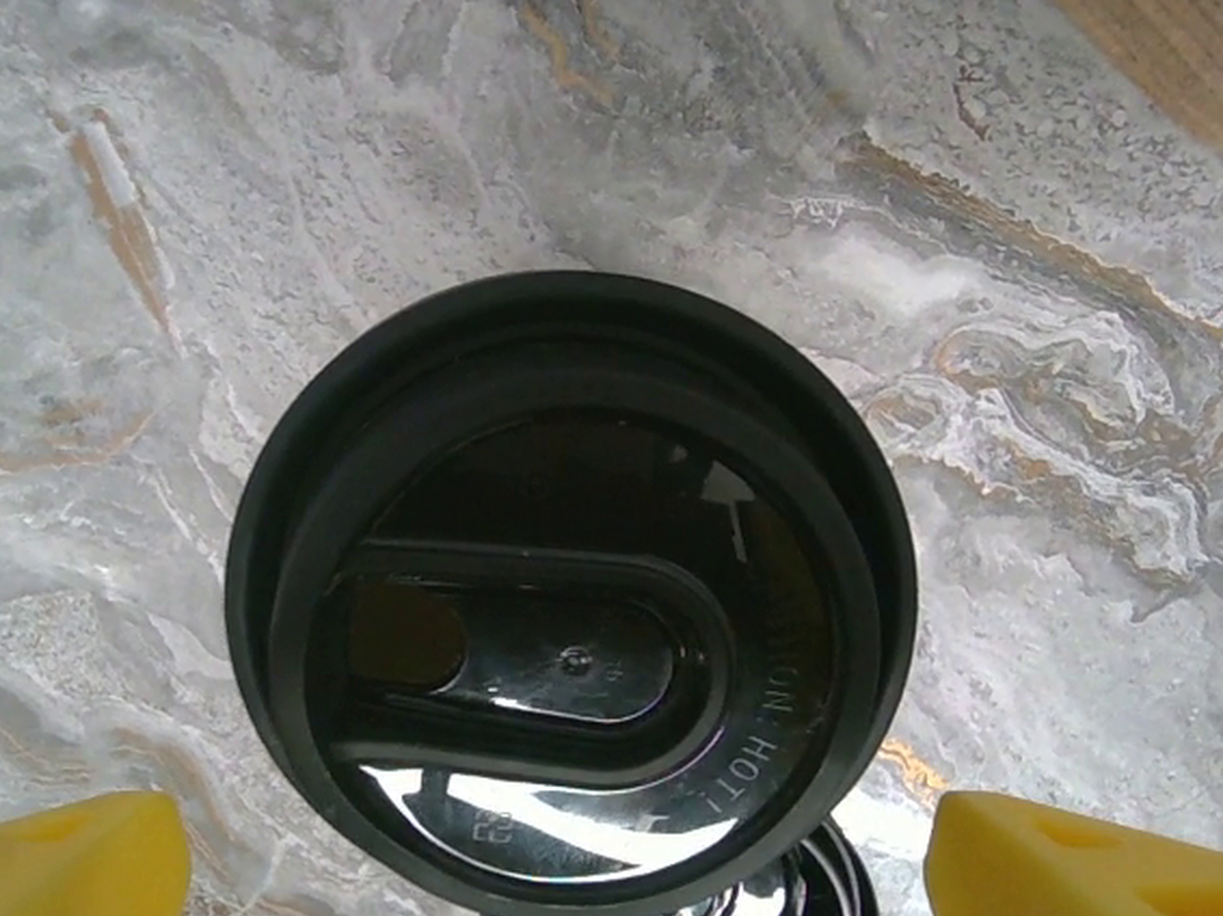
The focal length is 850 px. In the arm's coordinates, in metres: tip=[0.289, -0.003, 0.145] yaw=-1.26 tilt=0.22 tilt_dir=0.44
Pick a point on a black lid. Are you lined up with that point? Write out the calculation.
Black lid: pixel (565, 627)
Where the gripper would land: (556, 791)
Gap right in the picture: about 0.000 m
Gap up in the picture: about 0.020 m
Picture right, in the arm's axes = (cos(yaw), sin(yaw)) = (cos(-1.26), sin(-1.26)) = (0.306, -0.952)
Picture up, in the arm's axes = (-sin(yaw), cos(yaw)) = (0.952, 0.306)
Move = gap right * picture right + gap up * picture up = 0.000 * (0.306, -0.952) + 0.020 * (0.952, 0.306) = (0.019, 0.006) m
New position = tip + move = (0.289, -0.003) + (0.019, 0.006) = (0.308, 0.003) m
Length of the move = sqrt(0.019^2 + 0.006^2) = 0.01992 m
Lined up (within 0.02 m)? 0.01992 < 0.02, so yes
